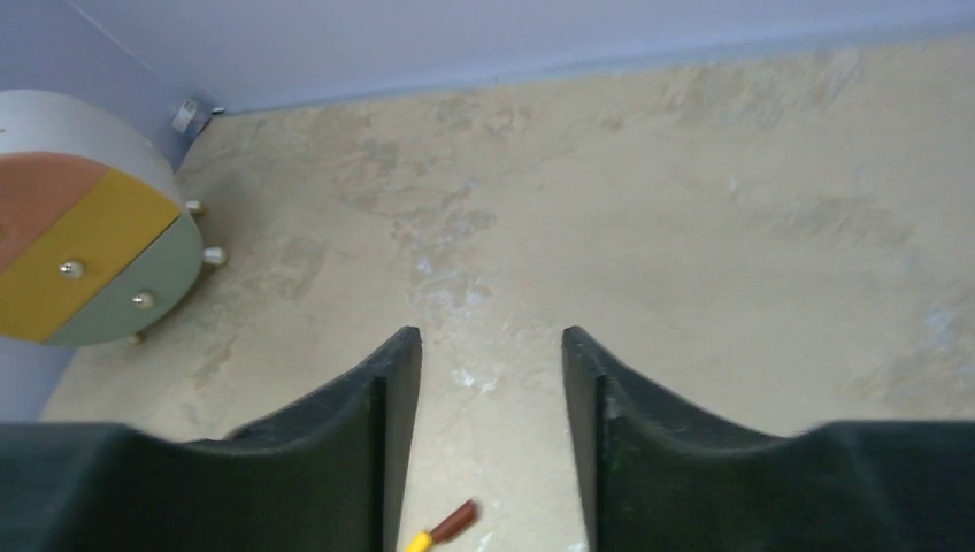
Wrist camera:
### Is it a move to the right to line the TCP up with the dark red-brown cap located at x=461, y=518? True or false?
False

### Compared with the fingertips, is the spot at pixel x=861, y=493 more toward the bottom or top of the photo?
Bottom

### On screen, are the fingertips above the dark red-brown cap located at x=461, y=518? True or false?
True

